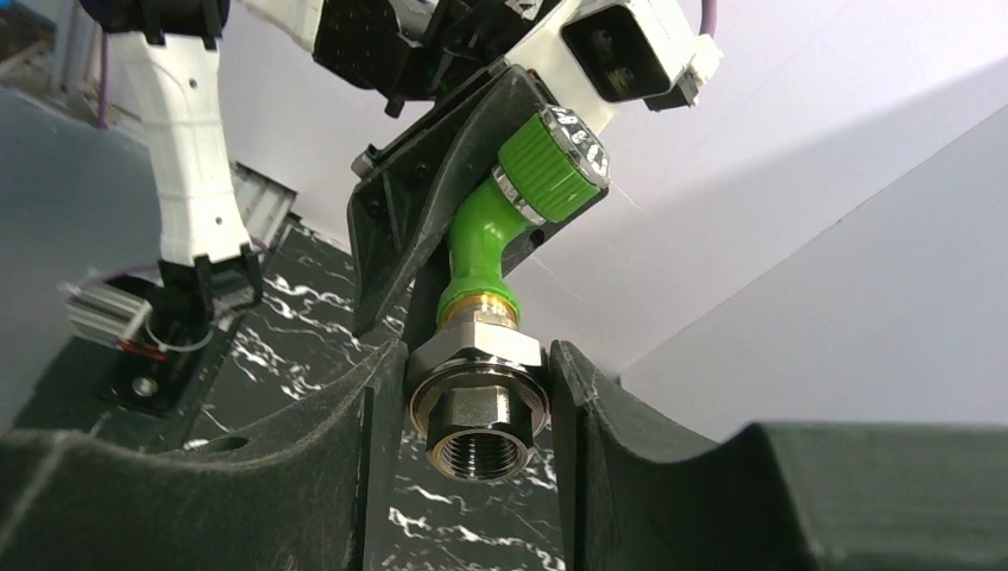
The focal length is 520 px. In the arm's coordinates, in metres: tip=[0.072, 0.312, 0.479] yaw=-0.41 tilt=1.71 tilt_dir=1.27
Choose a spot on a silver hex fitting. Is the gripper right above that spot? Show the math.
Silver hex fitting: at (477, 368)
Where the gripper would land: (477, 351)
Offset right in the picture ≈ -0.007 m
Offset up in the picture ≈ -0.017 m
Picture right, in the arm's axes = (cos(yaw), sin(yaw)) = (cos(-0.41), sin(-0.41)) = (0.917, -0.399)
Picture up, in the arm's axes = (-sin(yaw), cos(yaw)) = (0.399, 0.917)
Move = offset right × picture right + offset up × picture up = -0.007 × (0.917, -0.399) + (-0.017) × (0.399, 0.917) = (-0.013, -0.013) m
New position = tip + move = (0.072, 0.312) + (-0.013, -0.013) = (0.059, 0.299) m
Length of the move = √((-0.013)² + (-0.013)²) = 0.018 m
Lined up (within 0.02 m)? 0.018 < 0.02, so yes
